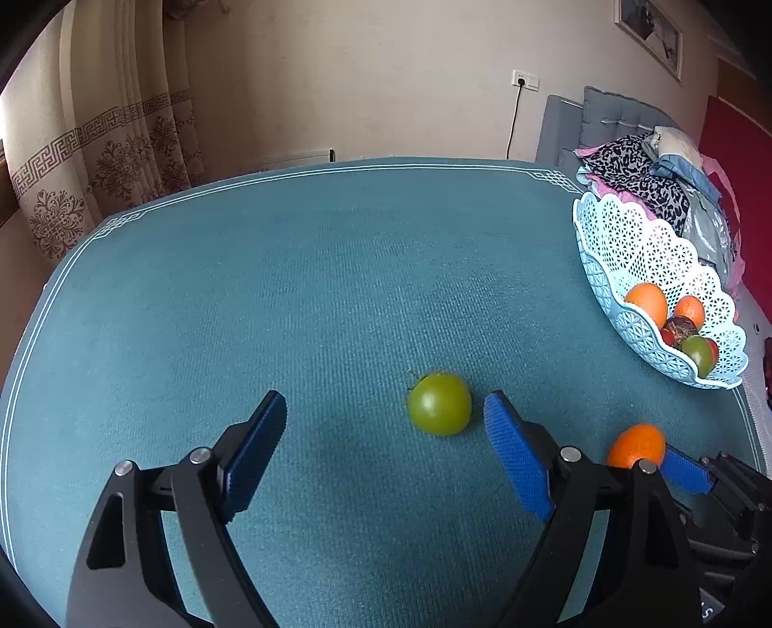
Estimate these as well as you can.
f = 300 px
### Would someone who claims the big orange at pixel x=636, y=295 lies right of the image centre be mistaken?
no

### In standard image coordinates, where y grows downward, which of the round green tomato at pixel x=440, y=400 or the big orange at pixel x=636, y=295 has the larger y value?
the round green tomato

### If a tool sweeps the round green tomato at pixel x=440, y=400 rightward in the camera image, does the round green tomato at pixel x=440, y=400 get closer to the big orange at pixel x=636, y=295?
yes

